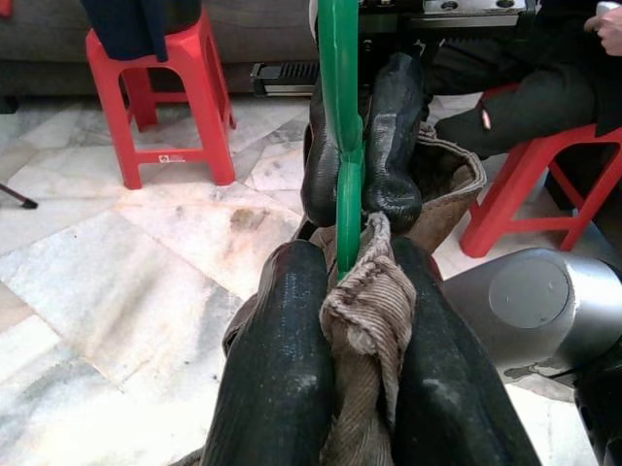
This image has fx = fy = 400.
If you stretched a string from the spot at (100, 211) straight to the spot at (75, 264), how long would it be?
(A) 5.1 cm
(B) 12.2 cm
(C) 7.9 cm
(D) 18.8 cm
(D)

What depth would a depth sensor at the camera report for the brown corduroy garment near (364, 321)?
(A) 0.9 cm
(B) 5.7 cm
(C) 1.6 cm
(D) 3.1 cm
(B)

Which lies at a shorter distance from the camera: the spot at (229, 141) or the spot at (100, 211)?
(A) the spot at (100, 211)
(B) the spot at (229, 141)
(A)

Which one is more in the foreground, the spot at (124, 212) or the spot at (371, 281)?
(A) the spot at (124, 212)
(B) the spot at (371, 281)
(B)

How much distance separates the camera from the spot at (249, 254)?
(A) 178.0 cm
(B) 107.5 cm
(C) 294.8 cm
(B)

